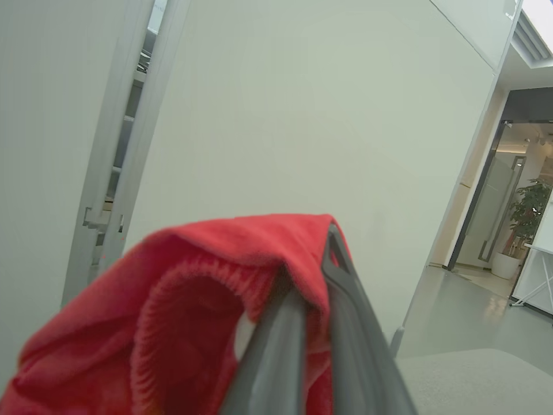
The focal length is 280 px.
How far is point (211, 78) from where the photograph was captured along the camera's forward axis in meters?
0.553

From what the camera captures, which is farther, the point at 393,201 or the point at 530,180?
the point at 530,180

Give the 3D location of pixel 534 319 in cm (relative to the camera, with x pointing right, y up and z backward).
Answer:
(247.3, -107.9, -240.1)

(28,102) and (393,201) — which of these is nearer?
(28,102)

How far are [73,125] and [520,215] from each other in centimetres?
459.9

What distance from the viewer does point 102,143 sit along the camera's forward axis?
0.519 m

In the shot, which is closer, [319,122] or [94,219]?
[94,219]

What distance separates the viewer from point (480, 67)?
84.6 cm

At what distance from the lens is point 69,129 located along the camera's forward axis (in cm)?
49.4

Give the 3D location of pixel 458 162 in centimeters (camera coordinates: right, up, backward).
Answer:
(63.3, 15.5, -91.5)

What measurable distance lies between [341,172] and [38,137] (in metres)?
0.601

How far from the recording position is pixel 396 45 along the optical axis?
27.35 inches

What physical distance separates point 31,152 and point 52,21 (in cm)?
20.6

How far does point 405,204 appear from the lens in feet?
2.791

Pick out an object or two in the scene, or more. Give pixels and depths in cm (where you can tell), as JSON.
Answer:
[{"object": "red garment", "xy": [181, 305]}, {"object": "grey seat", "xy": [487, 380], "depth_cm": 52.9}]

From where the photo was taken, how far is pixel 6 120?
1.504 ft

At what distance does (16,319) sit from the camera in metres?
0.526

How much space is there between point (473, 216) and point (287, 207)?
12.525 ft
